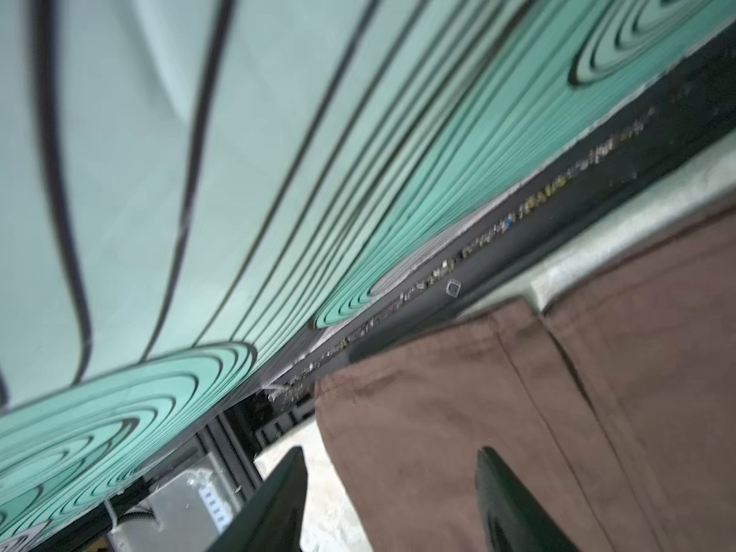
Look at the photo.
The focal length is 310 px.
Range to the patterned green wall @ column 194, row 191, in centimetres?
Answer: About 5.6 centimetres from the camera.
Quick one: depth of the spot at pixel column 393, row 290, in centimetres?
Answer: I'd say 29.1 centimetres.
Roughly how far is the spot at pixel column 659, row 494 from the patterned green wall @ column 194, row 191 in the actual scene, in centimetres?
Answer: It's about 26.6 centimetres.
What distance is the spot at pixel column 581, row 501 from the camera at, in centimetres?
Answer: Approximately 19.0 centimetres.
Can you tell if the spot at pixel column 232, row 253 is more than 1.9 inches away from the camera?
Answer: yes
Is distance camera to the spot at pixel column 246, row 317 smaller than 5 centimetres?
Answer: no
